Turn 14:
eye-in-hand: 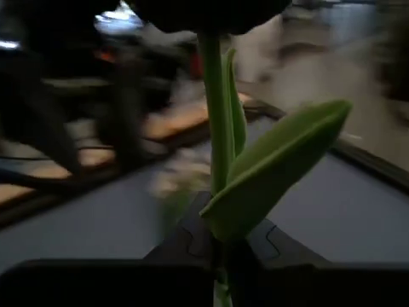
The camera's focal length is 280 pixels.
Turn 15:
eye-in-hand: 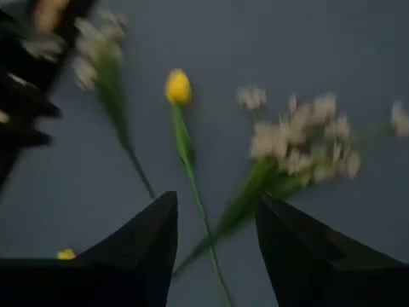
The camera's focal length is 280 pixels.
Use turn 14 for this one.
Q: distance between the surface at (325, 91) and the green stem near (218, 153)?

286.5 cm

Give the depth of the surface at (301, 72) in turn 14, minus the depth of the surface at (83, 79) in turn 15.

260.9 cm

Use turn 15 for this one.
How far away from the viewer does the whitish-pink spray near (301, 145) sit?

30.7 cm

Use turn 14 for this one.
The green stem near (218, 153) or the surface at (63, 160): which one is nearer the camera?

The green stem near (218, 153)

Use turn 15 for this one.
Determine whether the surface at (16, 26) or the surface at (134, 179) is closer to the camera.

The surface at (134, 179)

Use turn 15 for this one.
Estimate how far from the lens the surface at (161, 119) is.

42.6 cm

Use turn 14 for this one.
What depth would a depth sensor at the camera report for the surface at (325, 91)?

265.3 cm

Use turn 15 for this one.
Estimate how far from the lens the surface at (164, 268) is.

7.7 cm

